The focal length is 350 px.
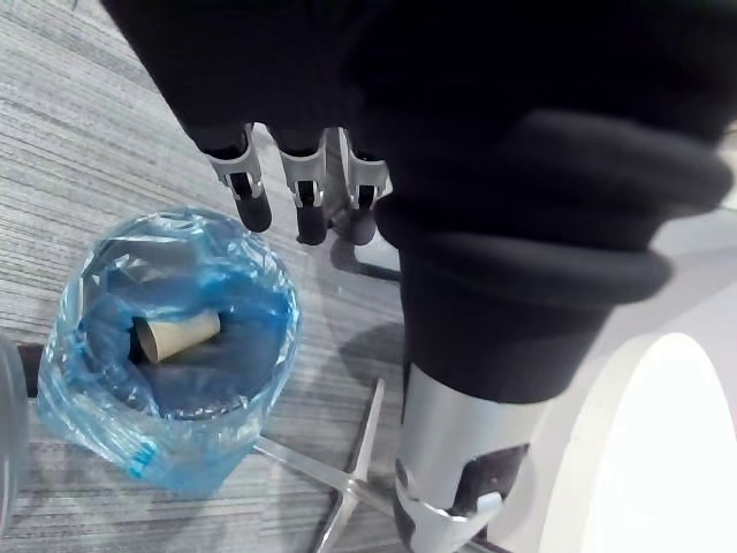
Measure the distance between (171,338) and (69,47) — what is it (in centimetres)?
46.9

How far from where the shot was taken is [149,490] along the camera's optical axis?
53.1cm

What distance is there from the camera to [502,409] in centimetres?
6.4

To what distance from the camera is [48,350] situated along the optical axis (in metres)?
0.29

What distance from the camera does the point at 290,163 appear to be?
0.14m

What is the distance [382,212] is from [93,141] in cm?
66.1

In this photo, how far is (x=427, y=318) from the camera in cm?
6.1

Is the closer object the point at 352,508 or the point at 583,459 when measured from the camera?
the point at 583,459

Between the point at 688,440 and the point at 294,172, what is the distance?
41.6cm

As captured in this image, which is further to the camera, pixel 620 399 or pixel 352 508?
pixel 352 508

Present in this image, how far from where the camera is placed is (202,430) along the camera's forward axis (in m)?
0.35

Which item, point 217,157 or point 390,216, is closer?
point 390,216

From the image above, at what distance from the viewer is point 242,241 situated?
1.336 ft

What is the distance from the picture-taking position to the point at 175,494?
55.0cm

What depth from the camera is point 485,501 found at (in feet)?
0.28

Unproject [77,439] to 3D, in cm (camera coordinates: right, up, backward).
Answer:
(-24.4, -12.4, -28.3)

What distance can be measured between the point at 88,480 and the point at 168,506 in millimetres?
120

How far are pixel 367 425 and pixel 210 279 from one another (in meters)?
0.51

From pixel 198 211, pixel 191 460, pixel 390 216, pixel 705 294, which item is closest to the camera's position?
pixel 390 216

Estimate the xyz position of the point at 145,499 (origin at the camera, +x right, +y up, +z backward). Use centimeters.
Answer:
(-34.9, -32.1, -52.6)

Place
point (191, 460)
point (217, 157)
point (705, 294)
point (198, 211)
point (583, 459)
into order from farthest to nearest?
1. point (705, 294)
2. point (198, 211)
3. point (191, 460)
4. point (583, 459)
5. point (217, 157)

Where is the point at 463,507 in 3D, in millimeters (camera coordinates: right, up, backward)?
(21, -54, -85)

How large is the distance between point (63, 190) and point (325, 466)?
0.62m
